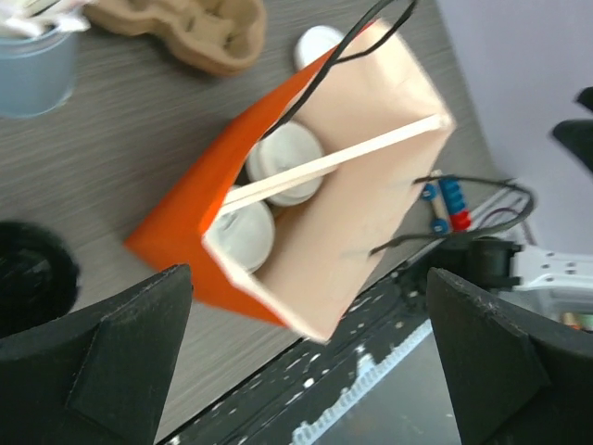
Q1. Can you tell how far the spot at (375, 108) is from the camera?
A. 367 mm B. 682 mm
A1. A

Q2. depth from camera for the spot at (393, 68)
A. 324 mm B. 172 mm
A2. A

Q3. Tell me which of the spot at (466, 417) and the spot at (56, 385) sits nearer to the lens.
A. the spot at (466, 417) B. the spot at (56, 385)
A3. B

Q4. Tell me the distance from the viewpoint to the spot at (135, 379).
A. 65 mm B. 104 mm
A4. B

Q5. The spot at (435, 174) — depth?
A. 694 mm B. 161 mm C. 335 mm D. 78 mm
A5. A

